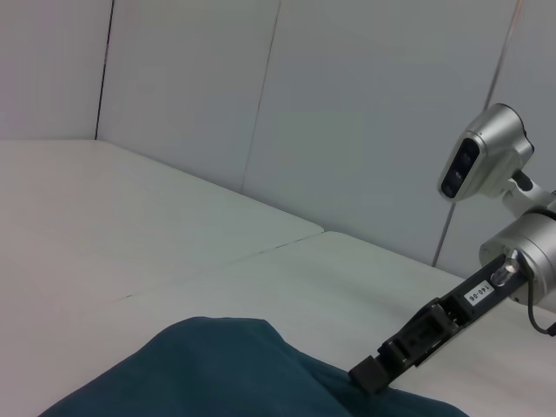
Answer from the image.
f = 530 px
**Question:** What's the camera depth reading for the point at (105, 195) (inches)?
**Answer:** 32 inches

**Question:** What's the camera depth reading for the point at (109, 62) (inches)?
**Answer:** 45 inches

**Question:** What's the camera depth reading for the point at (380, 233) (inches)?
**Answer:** 35 inches

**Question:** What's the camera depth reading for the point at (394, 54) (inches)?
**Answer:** 33 inches

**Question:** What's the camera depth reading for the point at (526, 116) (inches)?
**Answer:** 30 inches

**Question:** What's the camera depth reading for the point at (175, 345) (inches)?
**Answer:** 18 inches

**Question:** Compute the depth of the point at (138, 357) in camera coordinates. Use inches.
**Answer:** 17 inches

